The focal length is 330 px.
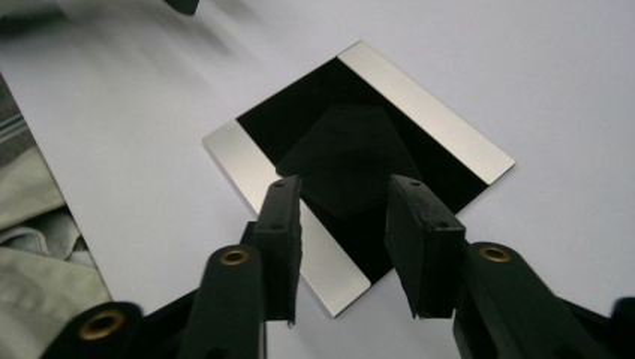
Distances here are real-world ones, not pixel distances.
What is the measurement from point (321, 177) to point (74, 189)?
0.599 ft

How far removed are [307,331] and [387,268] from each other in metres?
0.059

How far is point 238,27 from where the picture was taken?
0.996 ft

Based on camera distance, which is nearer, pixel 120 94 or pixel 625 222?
pixel 625 222

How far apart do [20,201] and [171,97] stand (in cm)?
14.3

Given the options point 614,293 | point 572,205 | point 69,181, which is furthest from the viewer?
point 69,181

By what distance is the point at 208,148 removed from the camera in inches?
9.56

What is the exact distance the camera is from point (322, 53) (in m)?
0.282

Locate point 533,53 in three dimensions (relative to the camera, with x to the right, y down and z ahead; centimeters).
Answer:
(18.1, -10.6, 26.8)

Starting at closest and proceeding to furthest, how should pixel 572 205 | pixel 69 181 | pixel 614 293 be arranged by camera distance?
pixel 614 293, pixel 572 205, pixel 69 181

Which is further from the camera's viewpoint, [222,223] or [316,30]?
[316,30]

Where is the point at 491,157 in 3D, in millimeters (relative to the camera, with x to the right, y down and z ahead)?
(123, -16, 226)

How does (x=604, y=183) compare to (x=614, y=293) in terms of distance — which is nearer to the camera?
(x=614, y=293)

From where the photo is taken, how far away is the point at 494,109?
0.804 feet

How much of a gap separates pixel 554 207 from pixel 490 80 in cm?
11.0

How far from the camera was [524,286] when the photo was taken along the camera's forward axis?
2.37 inches

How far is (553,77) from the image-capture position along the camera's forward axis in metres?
0.256

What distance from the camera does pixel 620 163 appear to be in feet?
0.722

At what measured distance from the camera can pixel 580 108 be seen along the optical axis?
0.792ft

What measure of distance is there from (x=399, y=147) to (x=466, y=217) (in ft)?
0.212

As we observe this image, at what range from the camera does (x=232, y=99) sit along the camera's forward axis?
26.5cm

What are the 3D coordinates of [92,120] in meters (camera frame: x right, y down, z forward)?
(-0.184, -0.049, 0.265)

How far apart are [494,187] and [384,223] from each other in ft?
0.265
